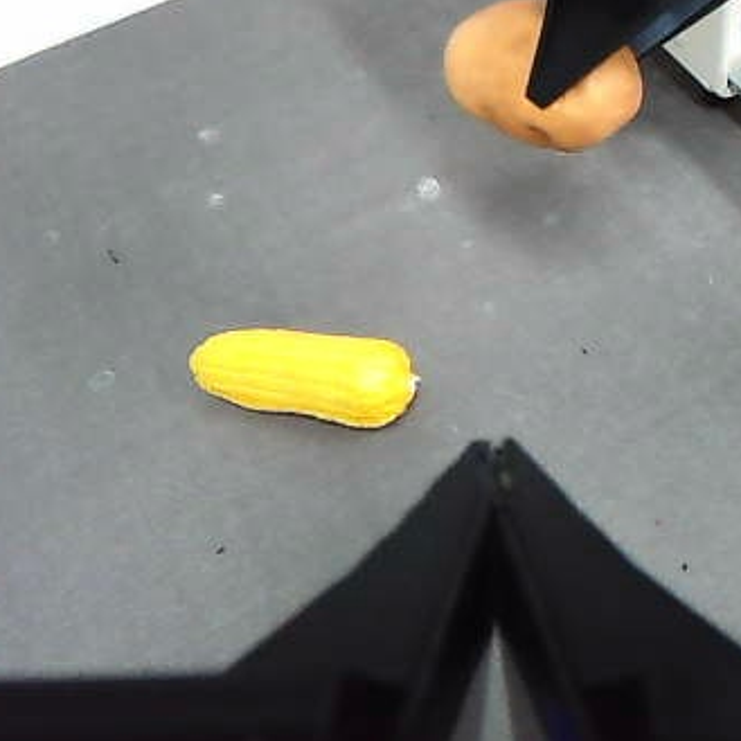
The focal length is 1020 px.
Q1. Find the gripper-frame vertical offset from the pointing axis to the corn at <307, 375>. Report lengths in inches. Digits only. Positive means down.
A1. +6.8

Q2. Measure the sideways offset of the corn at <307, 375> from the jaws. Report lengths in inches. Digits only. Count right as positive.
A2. -3.9

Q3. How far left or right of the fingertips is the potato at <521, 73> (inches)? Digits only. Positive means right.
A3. +0.5

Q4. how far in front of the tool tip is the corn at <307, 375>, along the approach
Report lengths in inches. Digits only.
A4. 15.0

